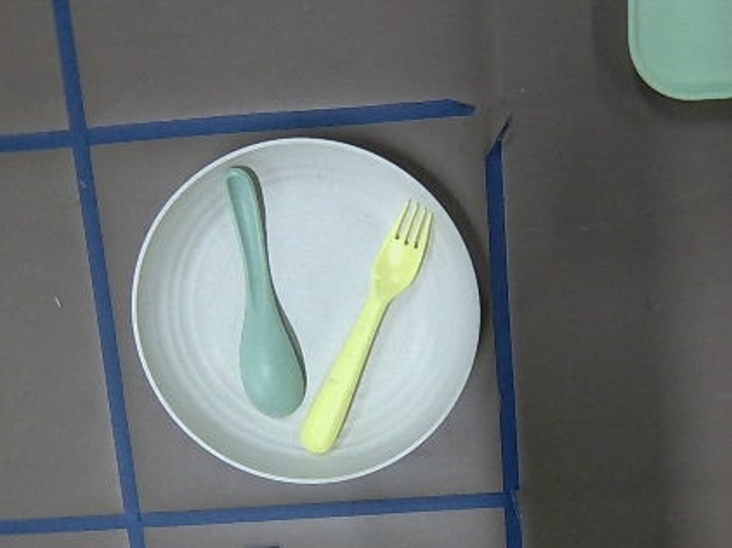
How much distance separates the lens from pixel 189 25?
19.08 inches

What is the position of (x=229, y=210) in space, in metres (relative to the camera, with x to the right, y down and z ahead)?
(-0.079, -0.037, 0.490)

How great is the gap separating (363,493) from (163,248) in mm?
193

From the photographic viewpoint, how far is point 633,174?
0.46m

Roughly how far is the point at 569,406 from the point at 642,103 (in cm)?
18.6

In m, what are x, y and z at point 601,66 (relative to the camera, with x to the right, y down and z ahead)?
(0.134, -0.119, 0.458)

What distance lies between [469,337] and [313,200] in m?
0.12

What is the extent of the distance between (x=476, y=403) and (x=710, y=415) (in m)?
0.14

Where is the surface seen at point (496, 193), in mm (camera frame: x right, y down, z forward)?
(77, -48, 476)

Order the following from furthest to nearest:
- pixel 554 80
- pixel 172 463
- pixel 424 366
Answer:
pixel 172 463 > pixel 424 366 > pixel 554 80

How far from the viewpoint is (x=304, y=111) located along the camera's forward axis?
0.48 meters

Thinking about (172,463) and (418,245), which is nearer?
(418,245)

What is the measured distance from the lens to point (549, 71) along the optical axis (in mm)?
462

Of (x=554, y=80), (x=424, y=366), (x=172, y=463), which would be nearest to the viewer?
(x=554, y=80)

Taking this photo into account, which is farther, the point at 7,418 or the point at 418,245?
the point at 7,418

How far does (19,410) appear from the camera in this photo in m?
0.53

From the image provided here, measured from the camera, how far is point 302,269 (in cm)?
49.3

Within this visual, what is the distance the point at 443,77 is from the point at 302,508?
11.06 inches

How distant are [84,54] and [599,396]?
36.5 cm

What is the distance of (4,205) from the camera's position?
51.4 cm

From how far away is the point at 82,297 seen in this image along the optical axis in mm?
517

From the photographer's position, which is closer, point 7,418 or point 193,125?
point 193,125

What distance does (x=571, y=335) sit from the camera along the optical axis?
18.94 inches
